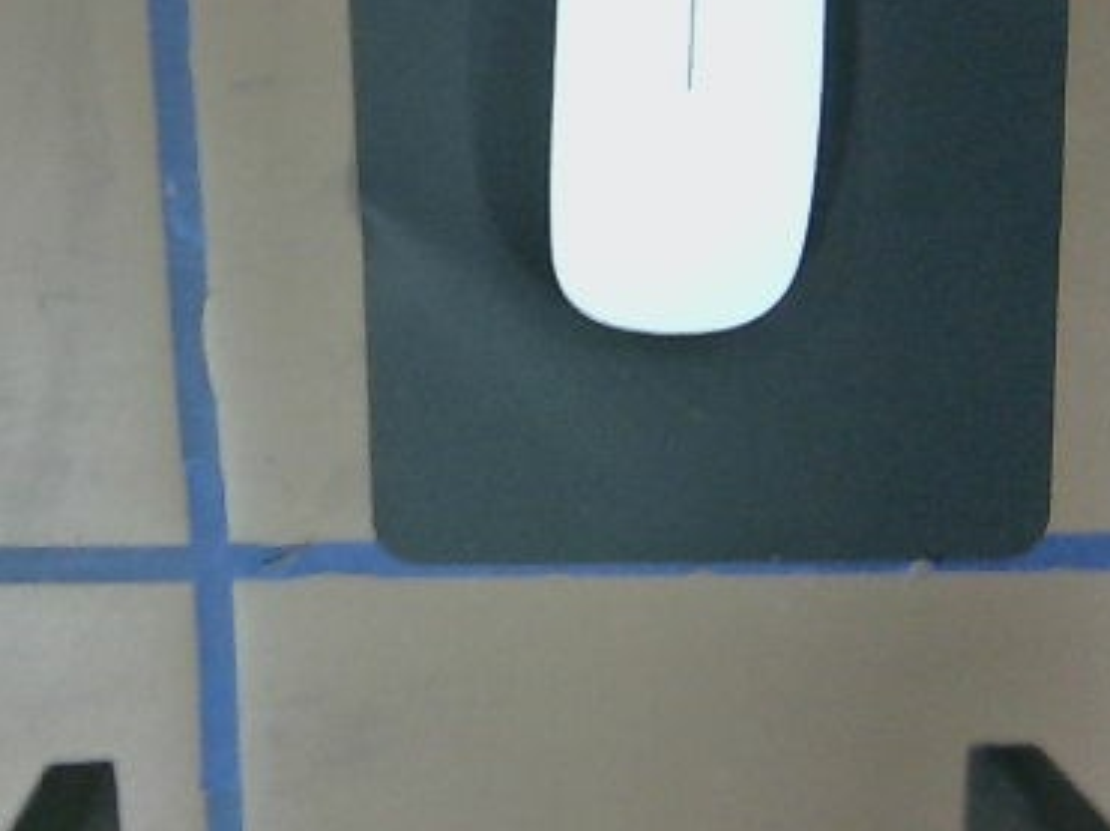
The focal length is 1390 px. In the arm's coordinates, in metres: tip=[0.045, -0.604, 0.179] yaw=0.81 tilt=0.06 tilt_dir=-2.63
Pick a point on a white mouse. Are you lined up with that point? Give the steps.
White mouse: at (686, 67)
Going straight down, the gripper lands at: (525, 448)
Error right in the picture ≈ 0.037 m
Error up in the picture ≈ 0.090 m
Picture right, in the arm's axes = (cos(yaw), sin(yaw)) = (cos(0.81), sin(0.81)) = (0.689, 0.724)
Picture up, in the arm's axes = (-sin(yaw), cos(yaw)) = (-0.724, 0.689)
Move = error right × picture right + error up × picture up = 0.037 × (0.689, 0.724) + 0.090 × (-0.724, 0.689) = (-0.040, 0.089) m
New position = tip + move = (0.045, -0.604) + (-0.040, 0.089) = (0.005, -0.515) m
Length of the move = √((-0.040)² + 0.089²) = 0.098 m
Lined up (within 0.02 m)? 0.098 ≥ 0.02, so no
